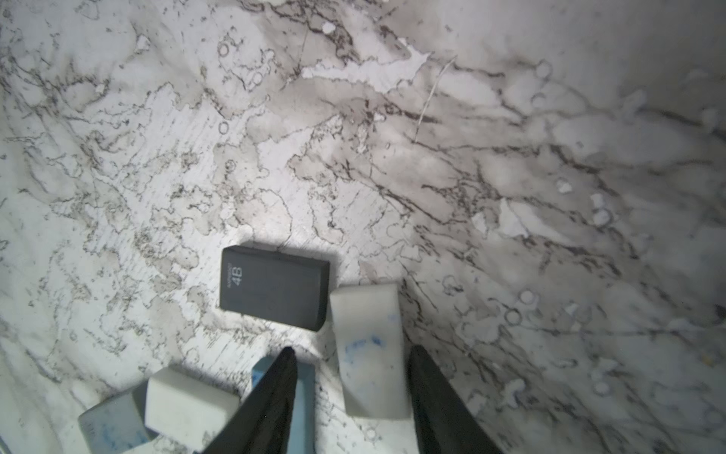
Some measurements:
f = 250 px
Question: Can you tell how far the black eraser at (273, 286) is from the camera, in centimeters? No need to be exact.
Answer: About 10 centimeters.

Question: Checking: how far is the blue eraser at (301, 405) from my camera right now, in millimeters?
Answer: About 102 millimeters.

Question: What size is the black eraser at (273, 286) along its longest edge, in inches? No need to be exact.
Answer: About 2 inches.

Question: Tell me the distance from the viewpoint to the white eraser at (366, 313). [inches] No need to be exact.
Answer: About 4 inches.

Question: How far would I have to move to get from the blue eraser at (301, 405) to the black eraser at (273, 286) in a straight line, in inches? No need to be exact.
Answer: About 2 inches.

